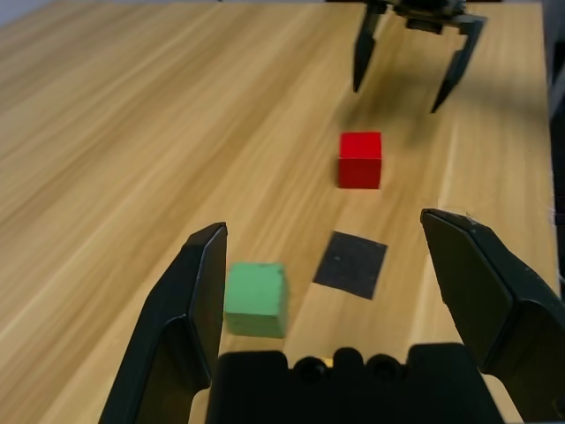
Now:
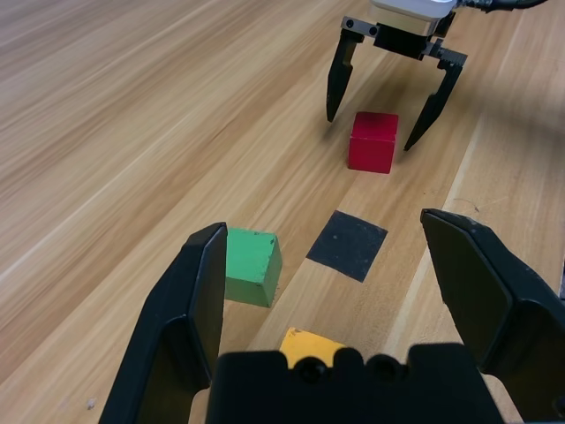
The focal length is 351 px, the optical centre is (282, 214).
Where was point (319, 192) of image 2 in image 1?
[314, 214]
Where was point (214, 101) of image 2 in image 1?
[196, 134]
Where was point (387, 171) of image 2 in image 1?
[378, 187]
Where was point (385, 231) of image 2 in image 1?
[385, 246]
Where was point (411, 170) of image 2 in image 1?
[399, 182]
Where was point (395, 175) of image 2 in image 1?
[386, 189]
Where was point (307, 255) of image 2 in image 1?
[313, 280]
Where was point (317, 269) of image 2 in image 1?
[325, 293]
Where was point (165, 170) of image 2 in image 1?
[156, 209]
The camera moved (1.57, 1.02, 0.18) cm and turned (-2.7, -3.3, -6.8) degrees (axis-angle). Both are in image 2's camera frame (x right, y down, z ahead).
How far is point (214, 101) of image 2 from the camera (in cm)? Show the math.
Same point in image 1: (196, 134)
Lens distortion: small
Without the rotation = (196, 134) rotated by (2.7, 3.3, 6.8) degrees = (227, 109)
Shift in x = 227 - 214 = 13 px
Pixels from centre = 227 - 282 = -55 px
Depth = (focal length * move right - pixels from centre * move ahead) / shift = (351 * 1.57 - (-55) * 0.18) / 13 = (551.07 - (-9.9)) / 13 = 560.97 / 13 = 43.2 cm
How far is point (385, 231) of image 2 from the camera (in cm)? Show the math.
Same point in image 1: (385, 246)
Lens distortion: small
Without the rotation = (385, 246) rotated by (2.7, 3.3, 6.8) degrees = (403, 243)
Shift in x = 403 - 385 = 18 px
Pixels from centre = 403 - 282 = 121 px
Depth = (focal length * move right - pixels from centre * move ahead) / shift = (351 * 1.57 - 121 * 0.18) / 18 = (551.07 - 21.78) / 18 = 529.29 / 18 = 29.4 cm
